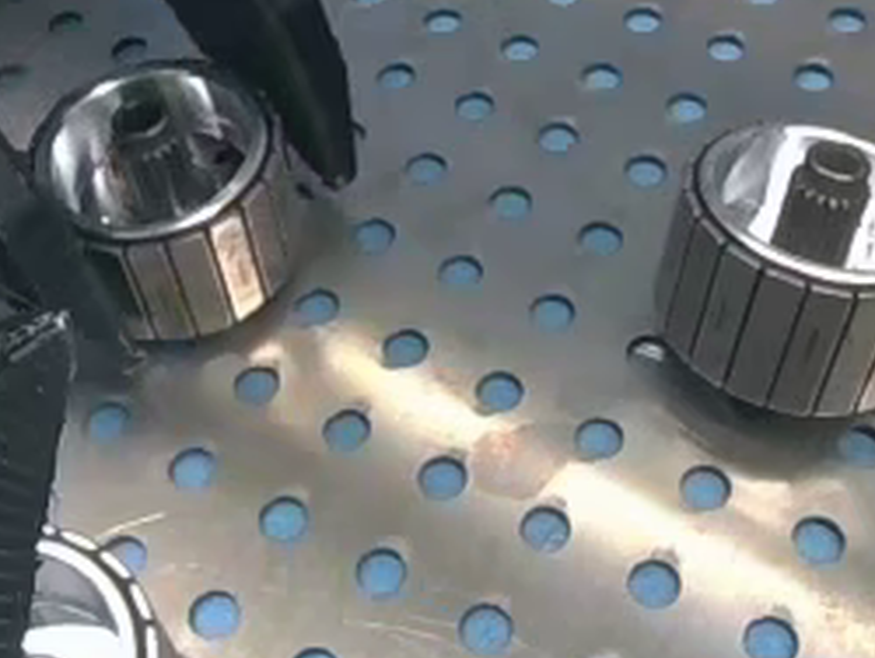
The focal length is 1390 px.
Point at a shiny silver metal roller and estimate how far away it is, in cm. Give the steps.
Position in the image: (806, 271)
Edges: (770, 406), (847, 136)
Span in the image = √((847 - 770)² + (406 - 136)²) = 281 px
Physical span ≈ 4.0 cm
Depth = focal length × physical span / span in the image = 1390 × 4.0 / 281 = 19.8 cm
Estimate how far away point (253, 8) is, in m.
0.210
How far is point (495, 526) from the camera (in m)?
0.195
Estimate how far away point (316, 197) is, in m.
0.234
